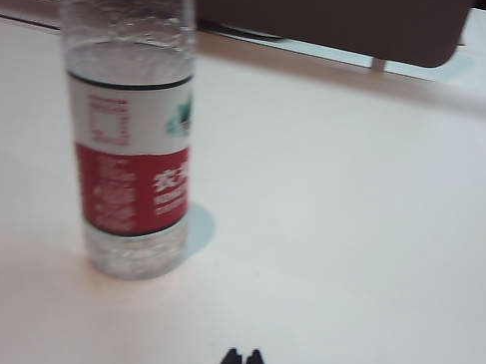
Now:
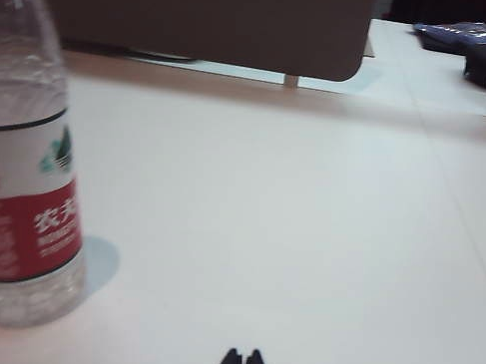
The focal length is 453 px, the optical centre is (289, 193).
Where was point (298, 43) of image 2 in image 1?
[391, 26]
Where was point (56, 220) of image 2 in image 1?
[172, 182]
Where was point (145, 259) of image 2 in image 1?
[238, 229]
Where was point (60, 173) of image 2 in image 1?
[181, 136]
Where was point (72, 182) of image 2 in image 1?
[188, 146]
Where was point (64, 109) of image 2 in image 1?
[191, 75]
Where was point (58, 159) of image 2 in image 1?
[181, 122]
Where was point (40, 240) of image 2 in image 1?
[156, 199]
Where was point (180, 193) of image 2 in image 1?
[269, 169]
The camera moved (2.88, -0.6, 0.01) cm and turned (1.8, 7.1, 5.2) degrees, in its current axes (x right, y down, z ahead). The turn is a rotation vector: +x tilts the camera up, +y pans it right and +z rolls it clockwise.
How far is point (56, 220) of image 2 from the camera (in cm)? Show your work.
In image 1: (172, 182)
Lens distortion: small
With the camera's turn undone = (172, 182) rotated by (-1.8, -7.1, -5.2) degrees = (110, 210)
Disparity in x = 110 - 56 = 54 px
Pixels from centre = 110 - 289 = -179 px
Depth = (focal length × move right - pixels from centre × move ahead) / disparity = (453 × 2.88 - (-179) × 0.01) / 54 = (1304.64 - (-1.79)) / 54 = 1306.43 / 54 = 24.2 cm
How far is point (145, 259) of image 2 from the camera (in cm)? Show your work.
In image 1: (238, 229)
Lens distortion: small
With the camera's turn undone = (238, 229) rotated by (-1.8, -7.1, -5.2) degrees = (184, 251)
Disparity in x = 184 - 145 = 39 px
Pixels from centre = 184 - 289 = -105 px
Depth = (focal length × move right - pixels from centre × move ahead) / disparity = (453 × 2.88 - (-105) × 0.01) / 39 = (1304.64 - (-1.05)) / 39 = 1305.69 / 39 = 33.5 cm
